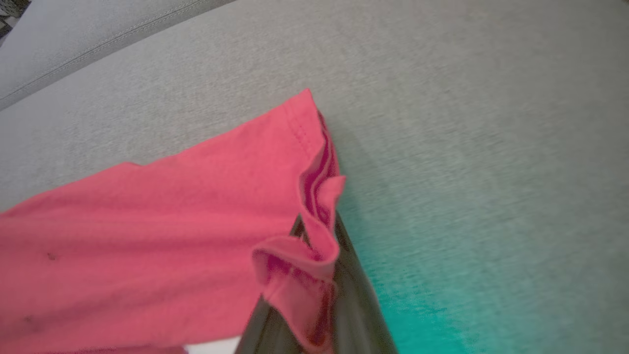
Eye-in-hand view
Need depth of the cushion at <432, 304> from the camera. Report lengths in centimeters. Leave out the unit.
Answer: 9.5
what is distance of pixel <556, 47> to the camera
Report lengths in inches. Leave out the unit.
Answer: 5.5
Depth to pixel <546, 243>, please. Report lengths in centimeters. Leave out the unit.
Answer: 9.6
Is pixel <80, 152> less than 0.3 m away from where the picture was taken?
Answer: Yes
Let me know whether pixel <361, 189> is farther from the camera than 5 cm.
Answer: Yes
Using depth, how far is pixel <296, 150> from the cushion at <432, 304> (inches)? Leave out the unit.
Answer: 3.6
